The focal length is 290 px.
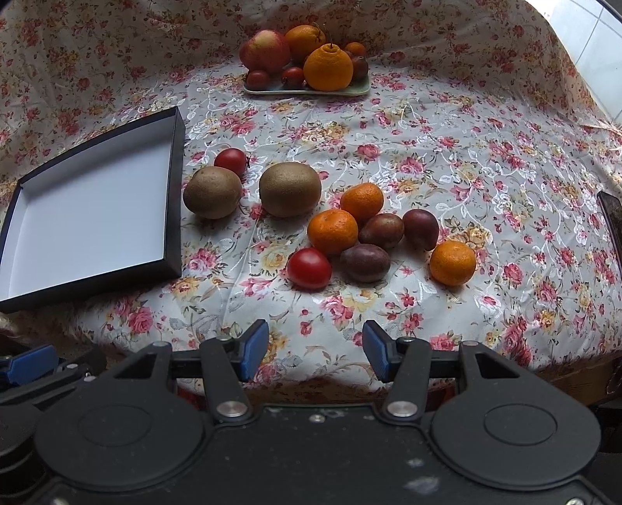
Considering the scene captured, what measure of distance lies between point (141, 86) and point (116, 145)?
183mm

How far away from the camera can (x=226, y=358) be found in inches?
3.11

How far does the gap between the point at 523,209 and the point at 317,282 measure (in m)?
0.27

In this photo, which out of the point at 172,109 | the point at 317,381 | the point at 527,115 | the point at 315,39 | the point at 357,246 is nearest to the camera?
the point at 317,381

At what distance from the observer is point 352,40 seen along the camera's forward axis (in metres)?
0.39

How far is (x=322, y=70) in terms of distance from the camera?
32.0cm

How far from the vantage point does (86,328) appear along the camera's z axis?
0.22 meters

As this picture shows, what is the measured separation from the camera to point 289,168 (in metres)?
0.25

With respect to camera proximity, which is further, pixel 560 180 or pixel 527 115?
pixel 527 115

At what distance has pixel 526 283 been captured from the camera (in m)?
0.25

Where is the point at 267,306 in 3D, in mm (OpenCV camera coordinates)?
(-41, 40, 225)

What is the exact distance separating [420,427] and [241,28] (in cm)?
55.8

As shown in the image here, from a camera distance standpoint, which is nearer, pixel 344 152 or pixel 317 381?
pixel 317 381

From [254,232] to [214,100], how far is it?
245 millimetres

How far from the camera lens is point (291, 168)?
0.25m

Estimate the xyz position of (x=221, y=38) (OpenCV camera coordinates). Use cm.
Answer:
(-17.4, -38.5, 38.8)

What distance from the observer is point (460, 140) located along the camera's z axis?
12.97 inches

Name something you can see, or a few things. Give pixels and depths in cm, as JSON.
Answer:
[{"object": "flowered tablecloth", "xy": [447, 155], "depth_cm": 31.4}, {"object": "pale green plate", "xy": [307, 93], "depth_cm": 35.1}]
